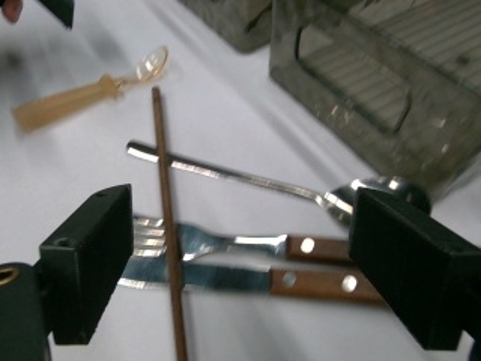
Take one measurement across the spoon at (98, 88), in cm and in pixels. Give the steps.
Physical size: about 12.5 cm
Edge pixels: (17, 122), (166, 60)
Size in pixels = sqrt((166 - 17)^2 + (122 - 60)^2) = 161 px
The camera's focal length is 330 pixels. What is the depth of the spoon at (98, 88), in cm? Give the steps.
Distance from the camera = focal length * physical size / size in pixels = 330 * 12.5 / 161 = 25.6 cm
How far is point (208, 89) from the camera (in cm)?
25.4
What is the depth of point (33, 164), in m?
0.229
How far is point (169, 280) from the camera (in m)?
0.167
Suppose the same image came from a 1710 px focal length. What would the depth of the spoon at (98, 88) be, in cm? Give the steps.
Distance from the camera = focal length * physical size / size in pixels = 1710 * 12.5 / 161 = 132.8 cm
